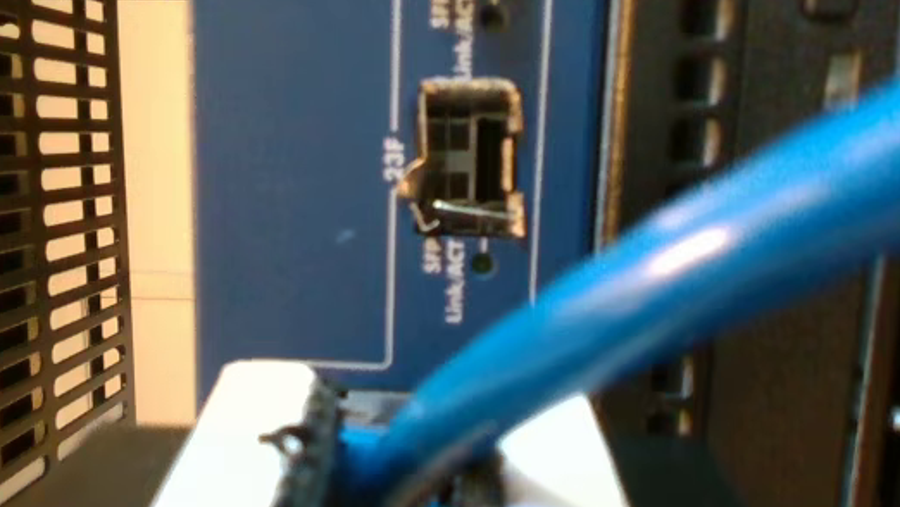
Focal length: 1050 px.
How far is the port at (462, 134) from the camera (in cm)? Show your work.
True span ≈ 1.6 cm
Opposite edges: (462, 80), (462, 235)
Span in the image = 235 - 80 = 155 px
Depth = focal length × true span / span in the image = 1050 × 1.6 / 155 = 10.8 cm
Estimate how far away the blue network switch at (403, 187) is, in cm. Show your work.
True span ≈ 4.2 cm
Opposite edges: (197, 187), (593, 187)
Span in the image = 593 - 197 = 396 px
Depth = focal length × true span / span in the image = 1050 × 4.2 / 396 = 11.1 cm
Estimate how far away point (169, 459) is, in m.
0.087
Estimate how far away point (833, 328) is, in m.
0.103
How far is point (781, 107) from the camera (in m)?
0.098
